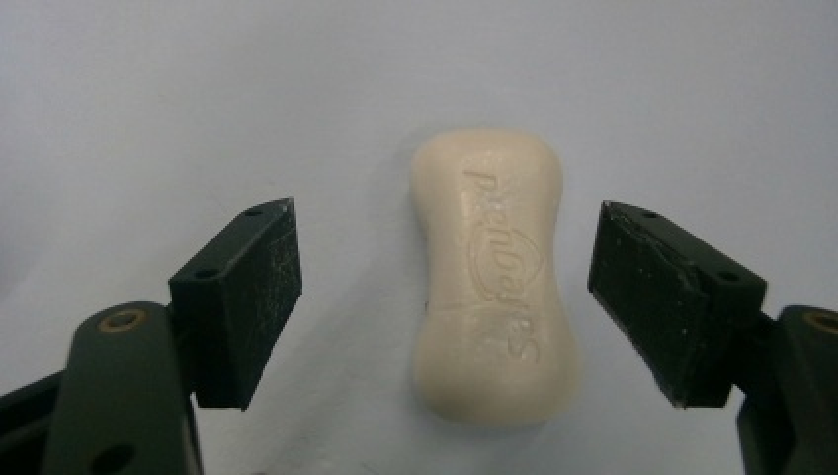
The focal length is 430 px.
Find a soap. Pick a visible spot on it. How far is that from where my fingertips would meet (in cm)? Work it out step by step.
Where the fingertips would meet: pixel (438, 219), depth ~ 10.8 cm
Soap: pixel (497, 355), depth ~ 11.9 cm
Ahead = object depth - fingertip depth = 11.9 - 10.8 = 1.1 cm
Right of the fingertips ~ 1.7 cm
Down from the fingertips ~ 3.7 cm
Total distance = sqrt(ahead**2 + right**2 + down**2) = sqrt(1.1**2 + 1.7**2 + 3.7**2) = 4.2 cm
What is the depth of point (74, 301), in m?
0.147
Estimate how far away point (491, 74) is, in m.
0.171
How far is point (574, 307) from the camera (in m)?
0.154
